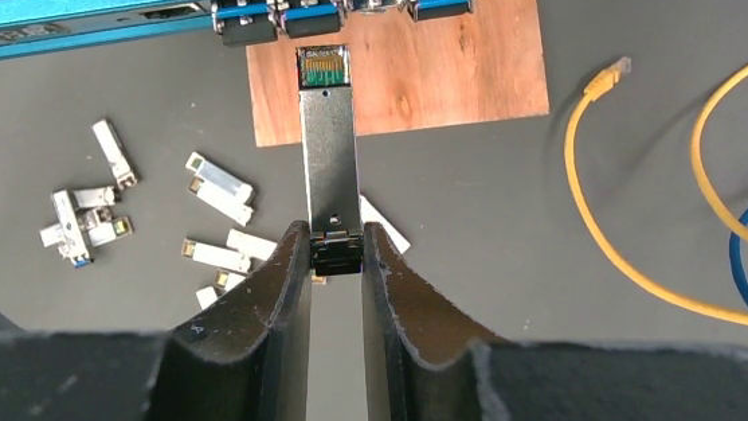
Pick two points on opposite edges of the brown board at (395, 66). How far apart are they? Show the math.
Actual size ≈ 22.0 cm
Opposite edges: (250, 84), (541, 49)
Size in pixels = √((541 − 250)² + (84 − 49)²) = 293 px
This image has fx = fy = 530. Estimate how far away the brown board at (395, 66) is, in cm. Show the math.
Depth = focal length × actual size ÷ size in pixels = 530 × 22.0 ÷ 293 = 39.8 cm
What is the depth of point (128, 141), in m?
0.41
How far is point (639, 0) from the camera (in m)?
0.40
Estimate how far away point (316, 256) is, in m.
0.13
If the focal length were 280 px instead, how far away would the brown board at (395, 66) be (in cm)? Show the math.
Depth = focal length × actual size ÷ size in pixels = 280 × 22.0 ÷ 293 = 21.0 cm
